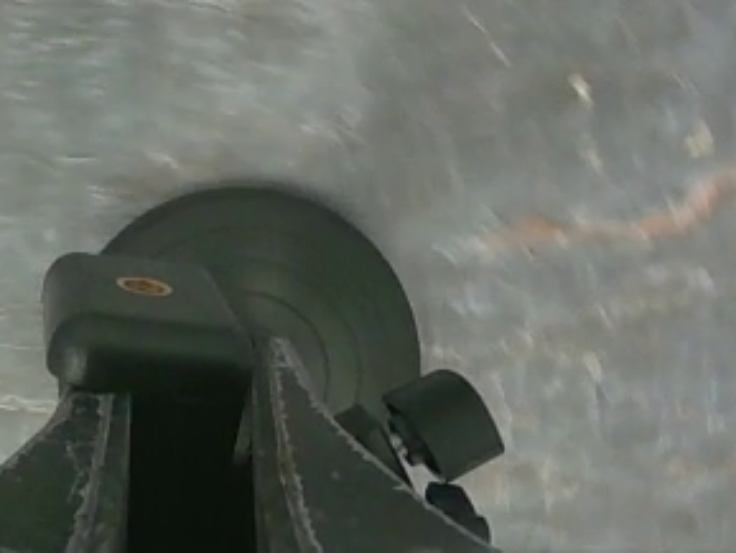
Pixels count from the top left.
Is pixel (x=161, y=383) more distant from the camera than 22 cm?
no

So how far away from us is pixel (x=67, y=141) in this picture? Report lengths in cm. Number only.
29.5

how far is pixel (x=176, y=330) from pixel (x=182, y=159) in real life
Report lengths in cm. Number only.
19.1

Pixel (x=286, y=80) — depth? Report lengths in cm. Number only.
31.0

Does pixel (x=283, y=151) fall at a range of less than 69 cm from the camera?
yes

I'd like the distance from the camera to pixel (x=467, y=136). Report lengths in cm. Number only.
33.1

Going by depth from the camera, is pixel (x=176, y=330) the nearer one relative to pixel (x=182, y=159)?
yes

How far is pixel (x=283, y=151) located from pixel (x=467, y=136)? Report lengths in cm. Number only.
6.1

